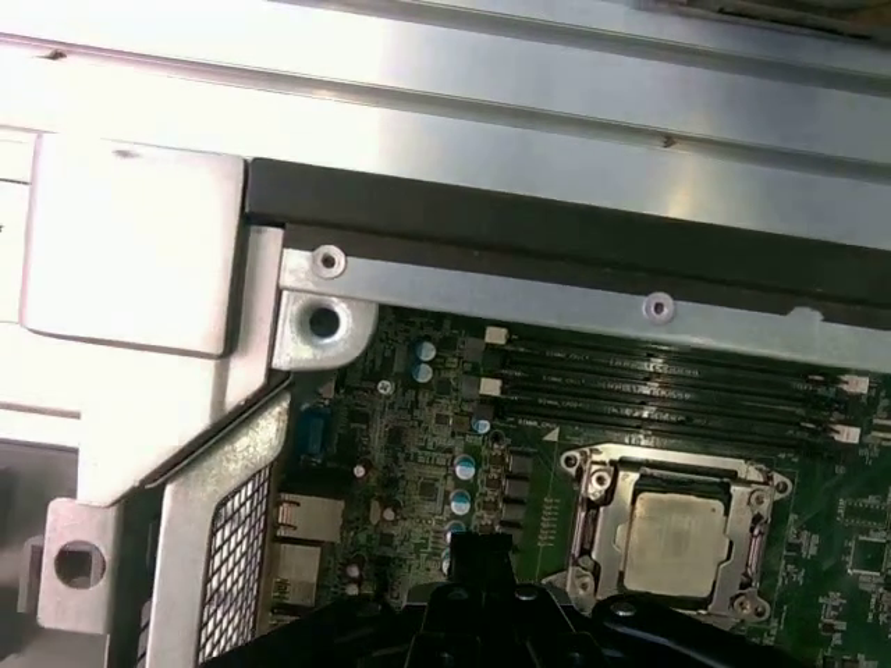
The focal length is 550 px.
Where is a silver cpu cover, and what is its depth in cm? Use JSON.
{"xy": [603, 517], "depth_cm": 23.1}
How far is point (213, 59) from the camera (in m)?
0.24
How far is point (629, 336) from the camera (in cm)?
8.4
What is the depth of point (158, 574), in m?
0.10
